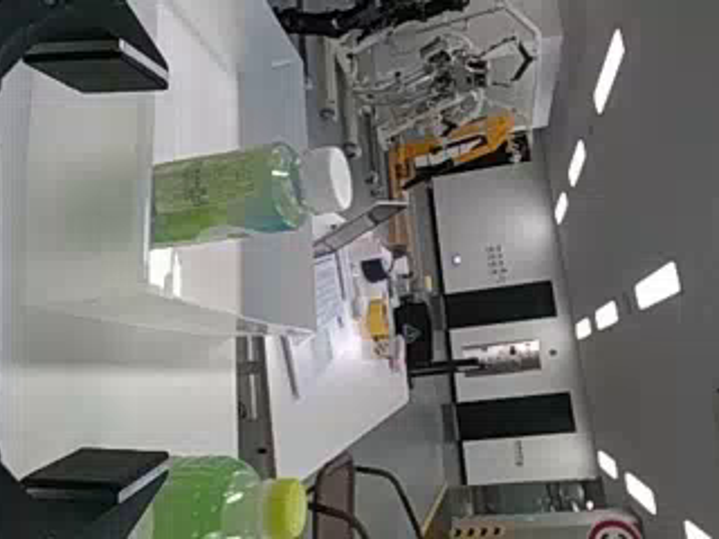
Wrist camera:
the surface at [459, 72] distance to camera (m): 3.88
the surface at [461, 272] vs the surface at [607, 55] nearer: surface at [607, 55]
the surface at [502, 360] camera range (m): 9.50
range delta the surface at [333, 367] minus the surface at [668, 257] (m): -3.09
